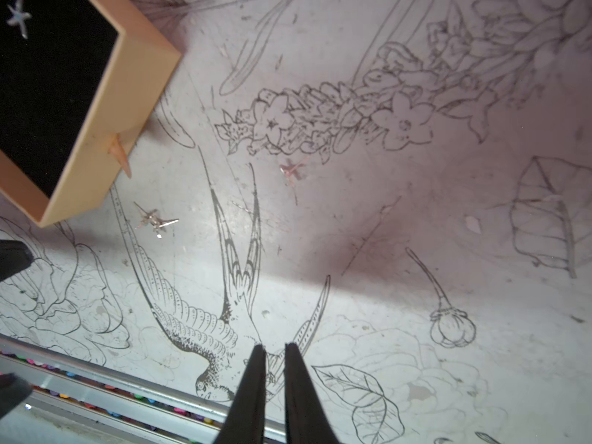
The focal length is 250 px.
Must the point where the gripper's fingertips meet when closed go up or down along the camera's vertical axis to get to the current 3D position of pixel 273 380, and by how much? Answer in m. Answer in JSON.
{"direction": "down", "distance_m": 0.043}

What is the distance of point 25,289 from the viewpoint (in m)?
0.164

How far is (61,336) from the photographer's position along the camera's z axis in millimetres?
176

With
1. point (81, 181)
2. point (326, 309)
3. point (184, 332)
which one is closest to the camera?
point (81, 181)

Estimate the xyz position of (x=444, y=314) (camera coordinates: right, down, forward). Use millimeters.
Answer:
(69, 40, 125)

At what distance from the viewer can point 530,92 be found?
3.61 inches

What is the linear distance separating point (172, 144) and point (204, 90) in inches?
1.12

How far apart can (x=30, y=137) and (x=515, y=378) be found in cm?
24.6

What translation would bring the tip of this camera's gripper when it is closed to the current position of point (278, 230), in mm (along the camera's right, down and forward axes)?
(-1, -45, 26)

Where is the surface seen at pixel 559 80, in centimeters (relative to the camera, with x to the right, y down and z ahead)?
(8.6, -4.4, 9.0)

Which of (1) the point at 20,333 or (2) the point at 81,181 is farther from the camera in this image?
(1) the point at 20,333

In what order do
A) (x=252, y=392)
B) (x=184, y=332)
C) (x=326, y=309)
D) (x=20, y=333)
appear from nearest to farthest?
(x=252, y=392)
(x=326, y=309)
(x=184, y=332)
(x=20, y=333)

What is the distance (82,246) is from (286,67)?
0.153 m

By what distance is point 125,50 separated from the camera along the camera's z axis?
7.2 cm

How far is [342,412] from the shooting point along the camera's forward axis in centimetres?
15.6

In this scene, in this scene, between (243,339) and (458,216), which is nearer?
(458,216)

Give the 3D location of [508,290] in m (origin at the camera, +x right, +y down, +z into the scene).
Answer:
(0.091, 0.027, 0.116)

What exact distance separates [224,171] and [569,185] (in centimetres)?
13.4

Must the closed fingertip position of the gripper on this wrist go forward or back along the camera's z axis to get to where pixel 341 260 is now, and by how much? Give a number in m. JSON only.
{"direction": "forward", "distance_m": 0.026}

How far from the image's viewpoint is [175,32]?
0.098m

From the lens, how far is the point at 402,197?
0.109 m

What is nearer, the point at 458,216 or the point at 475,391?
the point at 458,216

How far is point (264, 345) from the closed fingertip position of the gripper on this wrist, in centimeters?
5.6

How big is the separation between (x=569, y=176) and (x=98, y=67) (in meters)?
0.175

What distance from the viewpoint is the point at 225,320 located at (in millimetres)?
146

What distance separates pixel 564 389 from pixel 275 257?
0.146 meters

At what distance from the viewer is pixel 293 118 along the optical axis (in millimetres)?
103
